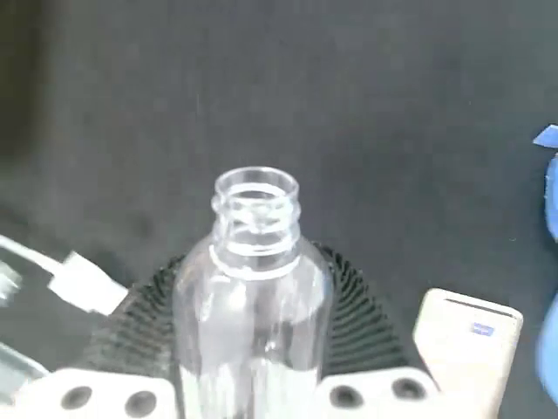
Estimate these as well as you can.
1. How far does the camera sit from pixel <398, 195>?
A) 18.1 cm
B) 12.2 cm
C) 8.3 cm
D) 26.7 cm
D
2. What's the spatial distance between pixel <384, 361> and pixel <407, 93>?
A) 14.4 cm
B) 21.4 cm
B
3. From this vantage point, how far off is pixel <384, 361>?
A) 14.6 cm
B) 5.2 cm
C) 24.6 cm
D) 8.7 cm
D
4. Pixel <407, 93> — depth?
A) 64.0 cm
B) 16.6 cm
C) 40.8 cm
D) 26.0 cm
D
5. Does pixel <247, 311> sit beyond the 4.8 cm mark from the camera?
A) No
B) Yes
B
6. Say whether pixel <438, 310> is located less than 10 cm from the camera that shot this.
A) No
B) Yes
A
